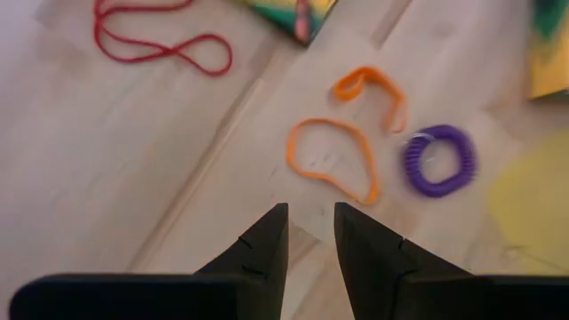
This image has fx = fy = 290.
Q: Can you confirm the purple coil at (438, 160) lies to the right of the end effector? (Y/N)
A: Y
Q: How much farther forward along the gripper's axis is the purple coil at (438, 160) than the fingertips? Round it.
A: approx. 0.09 metres
